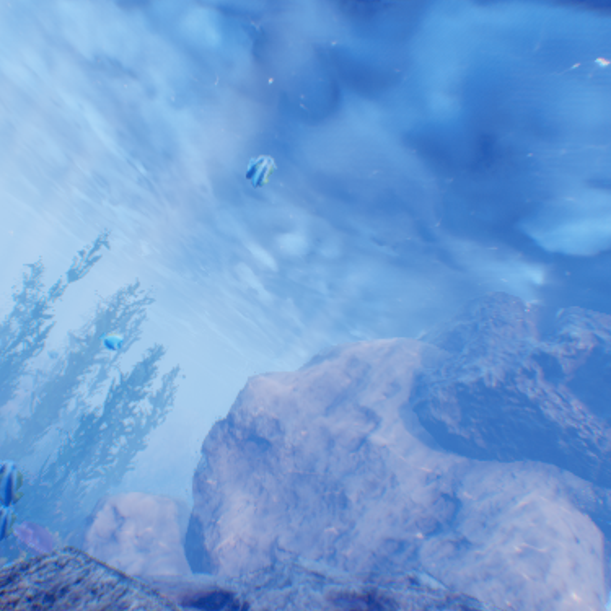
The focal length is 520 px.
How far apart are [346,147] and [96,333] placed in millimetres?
9730

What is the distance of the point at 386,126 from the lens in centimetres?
1150

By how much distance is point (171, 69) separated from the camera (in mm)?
13729

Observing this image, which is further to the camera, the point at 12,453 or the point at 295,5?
the point at 12,453

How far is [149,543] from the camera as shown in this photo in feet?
40.4

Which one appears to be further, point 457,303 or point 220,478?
point 457,303

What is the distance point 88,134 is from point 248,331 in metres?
21.3

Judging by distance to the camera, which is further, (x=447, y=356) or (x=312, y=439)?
(x=447, y=356)

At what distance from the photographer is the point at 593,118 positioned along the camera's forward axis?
894 centimetres

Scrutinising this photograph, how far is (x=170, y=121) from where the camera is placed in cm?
1645

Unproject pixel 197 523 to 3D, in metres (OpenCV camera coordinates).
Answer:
(-2.58, 5.08, 12.20)

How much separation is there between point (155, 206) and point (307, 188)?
1224 cm

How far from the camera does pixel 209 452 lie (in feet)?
43.9

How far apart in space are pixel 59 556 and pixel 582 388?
38.8 feet

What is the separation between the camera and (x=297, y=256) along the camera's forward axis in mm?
20953

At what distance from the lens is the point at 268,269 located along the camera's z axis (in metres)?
24.4

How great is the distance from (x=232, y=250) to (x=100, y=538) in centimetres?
1500

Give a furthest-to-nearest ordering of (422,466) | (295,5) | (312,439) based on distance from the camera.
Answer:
(312,439), (422,466), (295,5)

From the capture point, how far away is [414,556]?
36.2 feet

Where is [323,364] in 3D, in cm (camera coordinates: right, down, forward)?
(42, 167, 1554)

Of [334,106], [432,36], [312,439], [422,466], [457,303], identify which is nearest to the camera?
[432,36]

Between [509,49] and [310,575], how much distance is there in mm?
8380

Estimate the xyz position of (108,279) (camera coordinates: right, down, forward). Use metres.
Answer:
(-24.02, -3.23, 60.29)
